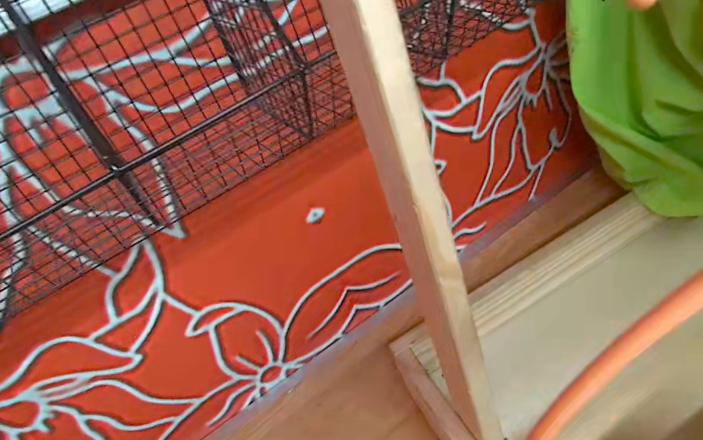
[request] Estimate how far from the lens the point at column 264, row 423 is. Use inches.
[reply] Its depth is about 20.7 inches.
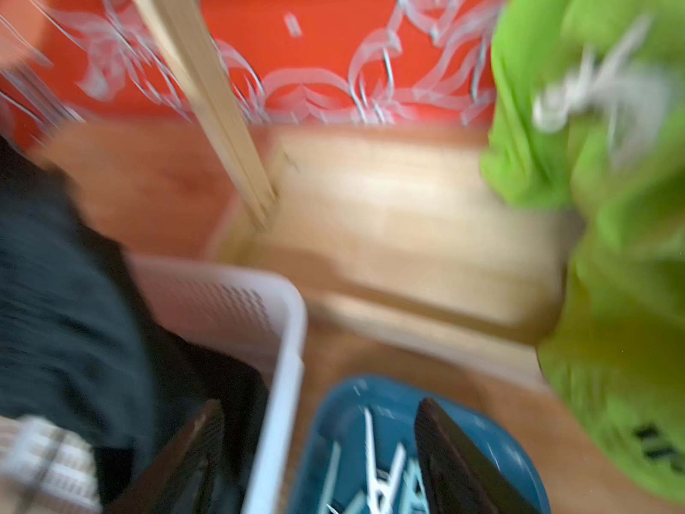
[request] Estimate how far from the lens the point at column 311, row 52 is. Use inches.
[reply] Its depth is about 18.3 inches.
